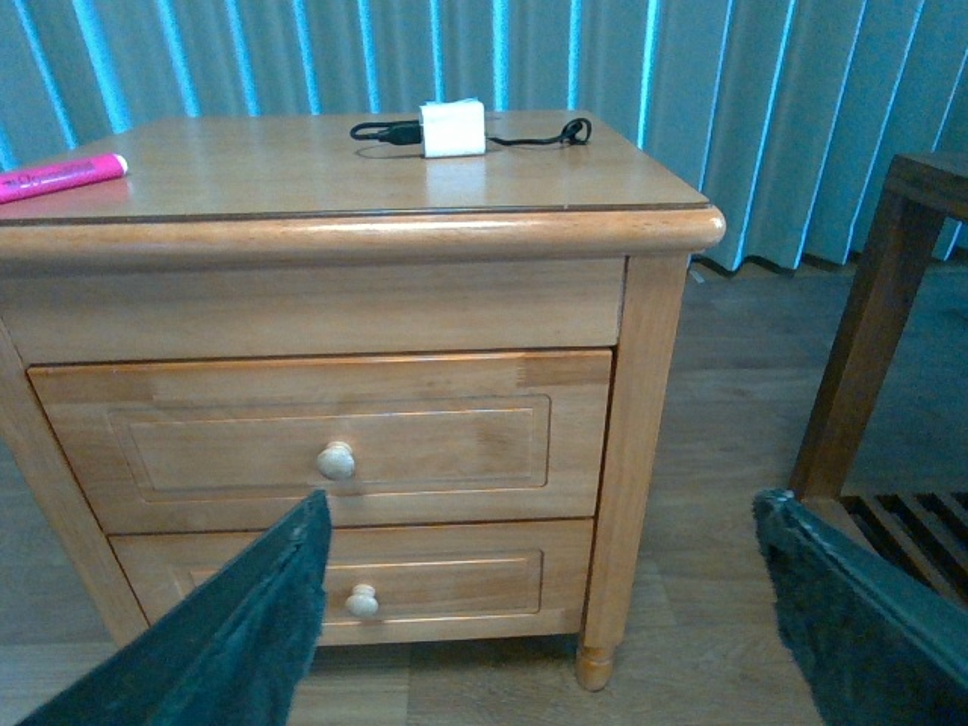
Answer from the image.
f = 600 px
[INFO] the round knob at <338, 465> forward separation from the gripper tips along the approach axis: 237mm
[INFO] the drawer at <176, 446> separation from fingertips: 381mm
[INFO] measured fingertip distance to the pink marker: 419mm
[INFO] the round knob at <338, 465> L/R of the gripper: Left
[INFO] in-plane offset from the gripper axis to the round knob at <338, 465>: Left 106mm, then down 184mm
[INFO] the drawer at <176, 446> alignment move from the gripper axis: Left 220mm, then down 181mm
